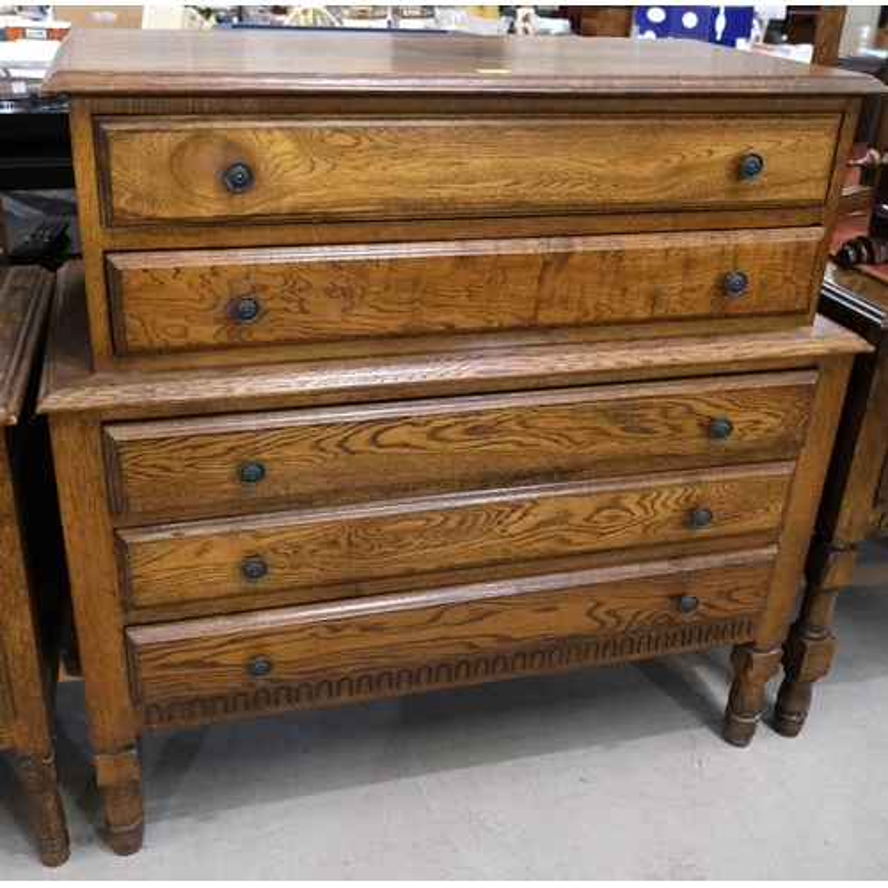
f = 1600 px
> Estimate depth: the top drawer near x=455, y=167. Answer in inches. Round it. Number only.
68
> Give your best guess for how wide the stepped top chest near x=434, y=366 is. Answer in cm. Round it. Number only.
91
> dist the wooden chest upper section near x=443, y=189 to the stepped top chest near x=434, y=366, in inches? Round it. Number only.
8
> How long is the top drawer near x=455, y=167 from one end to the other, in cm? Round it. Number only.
78
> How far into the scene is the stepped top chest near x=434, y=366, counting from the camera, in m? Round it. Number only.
1.80
